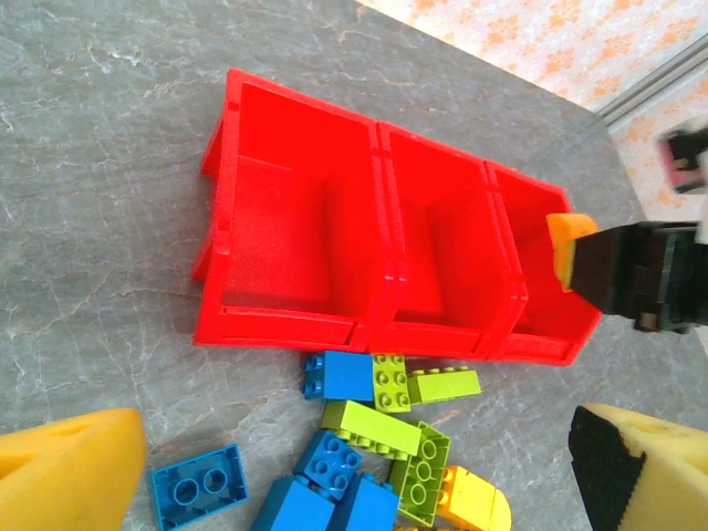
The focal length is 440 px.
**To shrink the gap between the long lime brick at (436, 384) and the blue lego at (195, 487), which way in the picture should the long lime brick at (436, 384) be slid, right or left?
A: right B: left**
B

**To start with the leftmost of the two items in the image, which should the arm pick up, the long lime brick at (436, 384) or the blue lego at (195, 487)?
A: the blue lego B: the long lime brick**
A

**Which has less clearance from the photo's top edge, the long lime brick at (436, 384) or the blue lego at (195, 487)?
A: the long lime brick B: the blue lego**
A

